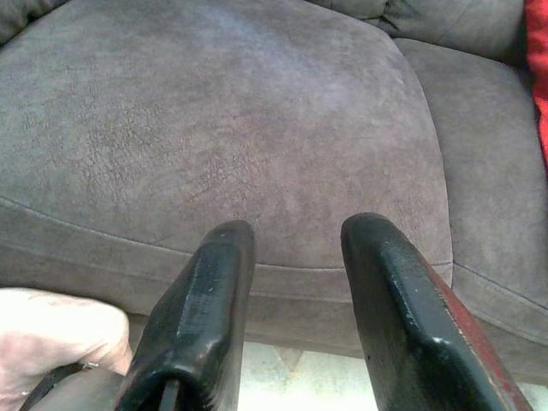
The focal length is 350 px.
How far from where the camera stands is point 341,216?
1.050ft

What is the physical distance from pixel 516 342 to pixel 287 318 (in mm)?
267

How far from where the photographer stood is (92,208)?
27.7 centimetres

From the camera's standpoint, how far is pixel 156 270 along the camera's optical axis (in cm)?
30.8

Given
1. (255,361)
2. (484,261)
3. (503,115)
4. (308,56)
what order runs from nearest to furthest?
(484,261)
(308,56)
(503,115)
(255,361)

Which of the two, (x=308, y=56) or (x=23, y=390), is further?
(x=308, y=56)

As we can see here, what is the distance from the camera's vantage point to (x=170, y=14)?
0.396 m

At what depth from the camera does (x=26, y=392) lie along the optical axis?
11.89 inches

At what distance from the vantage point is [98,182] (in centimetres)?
27.7

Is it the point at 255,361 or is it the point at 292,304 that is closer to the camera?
the point at 292,304

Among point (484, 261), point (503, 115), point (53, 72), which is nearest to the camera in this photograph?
point (53, 72)

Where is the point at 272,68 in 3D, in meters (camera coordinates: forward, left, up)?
(0.374, 0.001, 0.140)

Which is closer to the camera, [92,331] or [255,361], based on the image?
[92,331]

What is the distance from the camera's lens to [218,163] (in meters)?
0.301

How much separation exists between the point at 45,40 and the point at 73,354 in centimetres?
28.7

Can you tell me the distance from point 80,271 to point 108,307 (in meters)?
0.044

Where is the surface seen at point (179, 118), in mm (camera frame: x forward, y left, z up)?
(306, 83, 70)

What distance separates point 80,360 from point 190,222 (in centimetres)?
16.3

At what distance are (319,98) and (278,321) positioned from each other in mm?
244

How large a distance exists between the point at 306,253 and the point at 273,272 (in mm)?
35

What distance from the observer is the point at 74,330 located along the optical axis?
29.3 centimetres

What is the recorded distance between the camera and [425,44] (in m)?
0.636

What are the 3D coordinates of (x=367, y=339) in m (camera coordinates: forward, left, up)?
(0.082, -0.022, -0.034)
